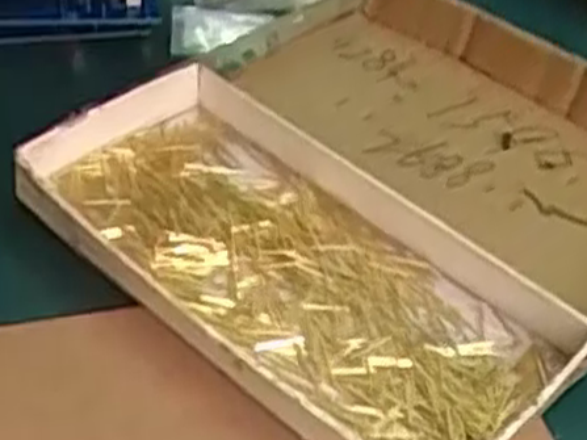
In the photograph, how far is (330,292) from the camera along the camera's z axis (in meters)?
0.352

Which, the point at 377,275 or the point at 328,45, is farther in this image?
the point at 328,45

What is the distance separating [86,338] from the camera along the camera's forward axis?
332mm

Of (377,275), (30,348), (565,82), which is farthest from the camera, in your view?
(565,82)

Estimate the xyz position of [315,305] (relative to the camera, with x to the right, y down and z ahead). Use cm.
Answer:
(0.7, 2.9, 34.7)

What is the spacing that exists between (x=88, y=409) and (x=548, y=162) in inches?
8.06

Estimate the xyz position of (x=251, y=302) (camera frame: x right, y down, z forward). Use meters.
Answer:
(-0.014, 0.028, 0.348)

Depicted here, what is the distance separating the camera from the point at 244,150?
406 millimetres

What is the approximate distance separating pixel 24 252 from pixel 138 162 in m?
0.154

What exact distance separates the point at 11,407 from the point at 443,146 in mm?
198

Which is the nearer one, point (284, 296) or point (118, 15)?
point (284, 296)

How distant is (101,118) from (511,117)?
0.166m

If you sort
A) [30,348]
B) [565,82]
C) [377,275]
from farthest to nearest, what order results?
[565,82] > [377,275] > [30,348]

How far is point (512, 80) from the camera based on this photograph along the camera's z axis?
443 mm

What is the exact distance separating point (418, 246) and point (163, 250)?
0.090 metres

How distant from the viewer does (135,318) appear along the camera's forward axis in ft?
1.112

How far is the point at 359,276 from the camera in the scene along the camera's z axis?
1.186 feet

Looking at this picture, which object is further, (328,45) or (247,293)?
(328,45)

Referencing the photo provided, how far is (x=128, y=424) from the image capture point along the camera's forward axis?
0.309 meters

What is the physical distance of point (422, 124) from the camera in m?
0.422

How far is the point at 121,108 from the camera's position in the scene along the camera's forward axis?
408 millimetres

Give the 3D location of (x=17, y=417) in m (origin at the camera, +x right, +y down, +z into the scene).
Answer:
(-0.083, 0.059, 0.308)

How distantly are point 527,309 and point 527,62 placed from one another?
12.8 centimetres
